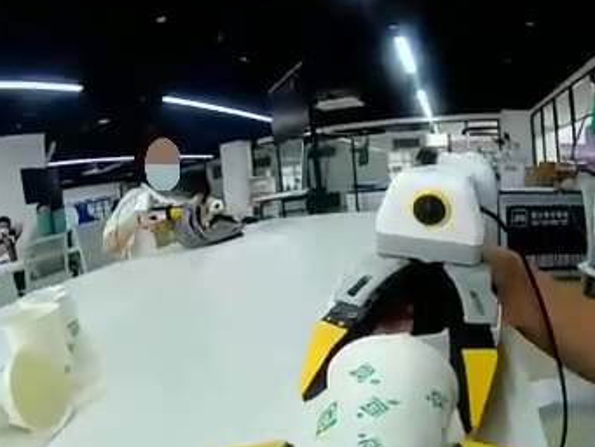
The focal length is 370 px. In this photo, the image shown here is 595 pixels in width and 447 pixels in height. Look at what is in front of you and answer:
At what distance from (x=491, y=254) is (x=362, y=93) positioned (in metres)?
5.697

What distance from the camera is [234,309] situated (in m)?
0.507

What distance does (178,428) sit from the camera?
0.236m

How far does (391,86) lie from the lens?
5.419 metres

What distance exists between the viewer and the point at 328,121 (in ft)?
19.245

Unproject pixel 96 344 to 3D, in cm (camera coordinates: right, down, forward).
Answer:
(-28.1, 14.6, 43.0)

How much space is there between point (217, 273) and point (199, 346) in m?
0.380

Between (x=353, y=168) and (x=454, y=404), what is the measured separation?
5080 mm

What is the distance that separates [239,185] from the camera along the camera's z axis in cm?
575.9

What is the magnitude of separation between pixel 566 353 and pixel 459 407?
0.205 m

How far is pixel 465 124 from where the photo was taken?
206.49 inches

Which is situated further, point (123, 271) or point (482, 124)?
point (482, 124)

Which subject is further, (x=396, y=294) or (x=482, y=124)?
(x=482, y=124)

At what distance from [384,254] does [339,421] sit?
0.152m

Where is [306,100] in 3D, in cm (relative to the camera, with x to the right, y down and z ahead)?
(2.2, -61.0, 177.2)

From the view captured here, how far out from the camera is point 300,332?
0.394 metres

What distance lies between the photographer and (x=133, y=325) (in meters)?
0.491

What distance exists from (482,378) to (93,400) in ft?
1.081

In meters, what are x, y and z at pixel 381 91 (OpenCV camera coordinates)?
(1.219, -2.108, 5.490)

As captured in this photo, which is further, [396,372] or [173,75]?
[173,75]

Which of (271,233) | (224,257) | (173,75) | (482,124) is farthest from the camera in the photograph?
(482,124)

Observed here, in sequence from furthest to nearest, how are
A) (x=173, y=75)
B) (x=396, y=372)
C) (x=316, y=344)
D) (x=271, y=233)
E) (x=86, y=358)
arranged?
(x=173, y=75), (x=271, y=233), (x=86, y=358), (x=316, y=344), (x=396, y=372)

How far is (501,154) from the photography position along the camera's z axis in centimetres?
486.2
